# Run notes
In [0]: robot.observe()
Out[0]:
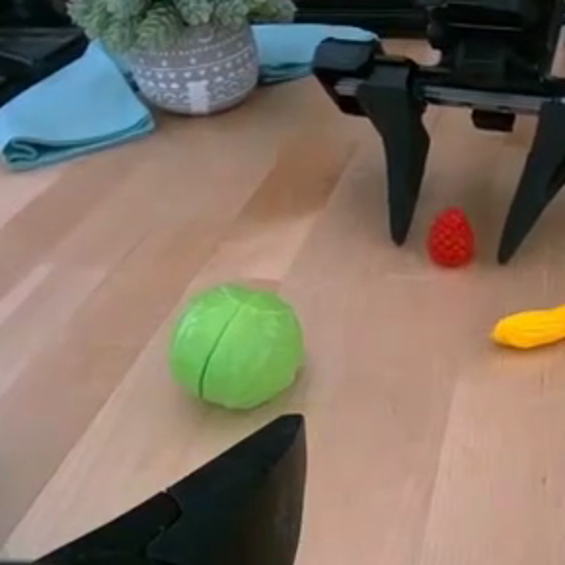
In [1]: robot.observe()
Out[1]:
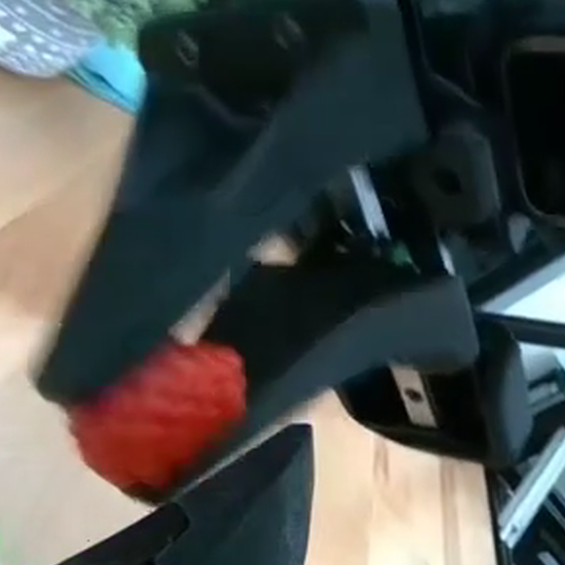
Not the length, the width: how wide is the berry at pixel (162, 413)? 0.019 m
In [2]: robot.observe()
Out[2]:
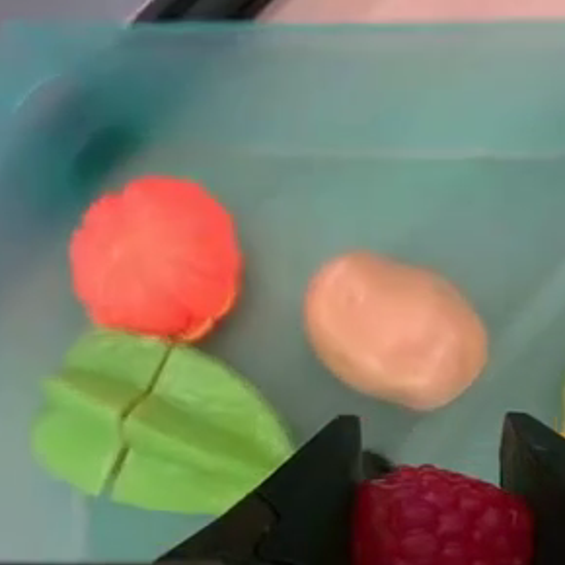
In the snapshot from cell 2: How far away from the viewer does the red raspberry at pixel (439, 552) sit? 0.080 m
